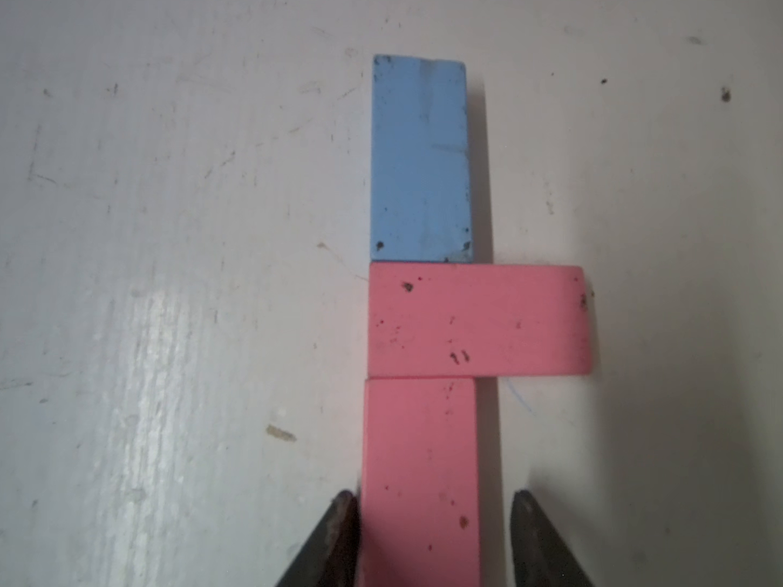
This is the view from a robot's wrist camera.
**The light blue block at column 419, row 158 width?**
about 27 mm

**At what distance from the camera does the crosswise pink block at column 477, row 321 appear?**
about 94 mm

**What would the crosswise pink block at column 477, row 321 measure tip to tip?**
about 59 mm

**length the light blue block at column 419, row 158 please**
about 57 mm

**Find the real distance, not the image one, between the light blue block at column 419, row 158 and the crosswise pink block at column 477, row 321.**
about 45 mm

